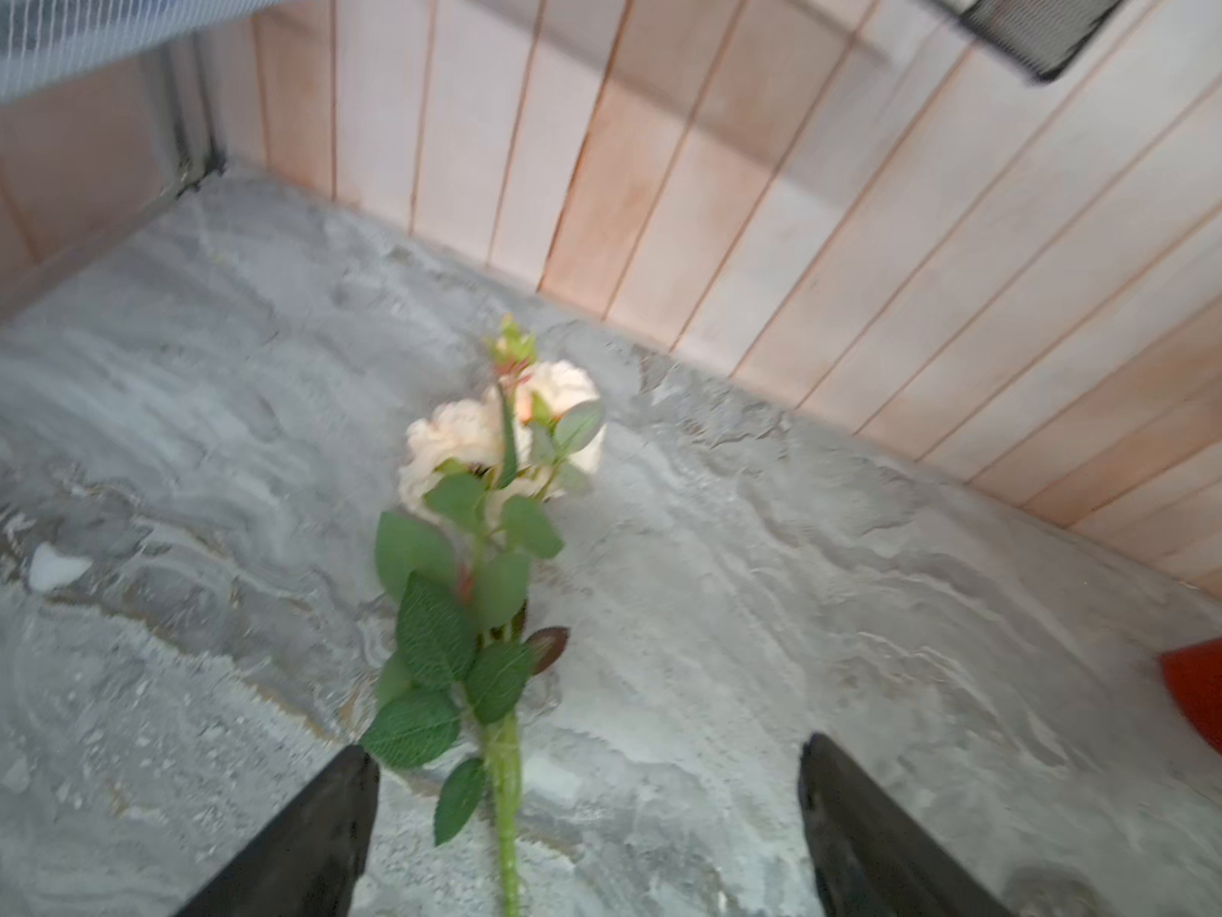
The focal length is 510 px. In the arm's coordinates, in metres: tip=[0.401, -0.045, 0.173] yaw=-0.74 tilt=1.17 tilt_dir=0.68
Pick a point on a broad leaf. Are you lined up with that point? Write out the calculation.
Broad leaf: pixel (434, 632)
Where the gripper would land if lowered vertically: (449, 854)
Error right in the picture ≈ -0.023 m
Error up in the picture ≈ 0.080 m
Picture right, in the arm's axes = (cos(yaw), sin(yaw)) = (cos(-0.74), sin(-0.74)) = (0.738, -0.674)
Picture up, in the arm's axes = (-sin(yaw), cos(yaw)) = (0.674, 0.738)
Move = error right × picture right + error up × picture up = -0.023 × (0.738, -0.674) + 0.080 × (0.674, 0.738) = (0.037, 0.075) m
New position = tip + move = (0.401, -0.045) + (0.037, 0.075) = (0.438, 0.030) m
Length of the move = √(0.037² + 0.075²) = 0.084 m
Lined up (within 0.02 m)? 0.084 ≥ 0.02, so no
